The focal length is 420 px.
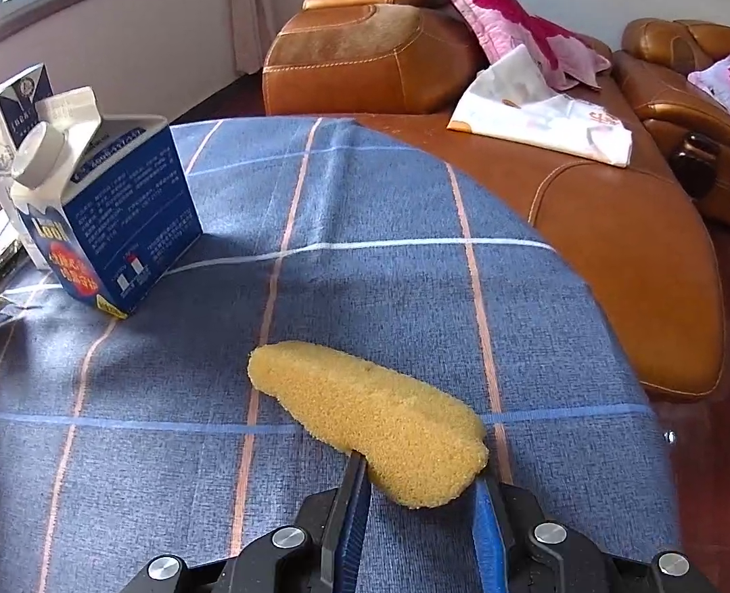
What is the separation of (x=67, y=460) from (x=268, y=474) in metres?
0.10

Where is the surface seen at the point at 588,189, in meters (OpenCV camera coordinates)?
(0.379, -0.198, 0.638)

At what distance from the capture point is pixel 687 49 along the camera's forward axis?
122.4 centimetres

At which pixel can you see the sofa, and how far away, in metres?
(587, 215), 0.594 metres

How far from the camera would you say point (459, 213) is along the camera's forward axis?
0.21 metres

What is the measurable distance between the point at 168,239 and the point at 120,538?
0.491 feet

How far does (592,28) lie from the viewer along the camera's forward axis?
165.2 centimetres

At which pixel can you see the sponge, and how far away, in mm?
(370,425), 110 mm

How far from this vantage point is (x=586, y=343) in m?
0.15

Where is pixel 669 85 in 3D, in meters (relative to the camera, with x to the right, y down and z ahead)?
(1.072, -0.840, 1.096)

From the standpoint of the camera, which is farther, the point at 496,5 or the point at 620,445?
the point at 496,5

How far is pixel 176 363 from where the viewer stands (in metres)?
0.17

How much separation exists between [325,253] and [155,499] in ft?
0.43

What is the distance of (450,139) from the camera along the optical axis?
30.43 inches

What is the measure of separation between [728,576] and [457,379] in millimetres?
912

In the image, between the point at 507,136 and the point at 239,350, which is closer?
the point at 239,350

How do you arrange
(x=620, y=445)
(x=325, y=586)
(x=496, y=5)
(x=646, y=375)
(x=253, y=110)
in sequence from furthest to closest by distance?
(x=253, y=110)
(x=496, y=5)
(x=646, y=375)
(x=620, y=445)
(x=325, y=586)

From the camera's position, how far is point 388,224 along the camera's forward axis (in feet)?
0.69

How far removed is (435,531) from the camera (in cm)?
11.1
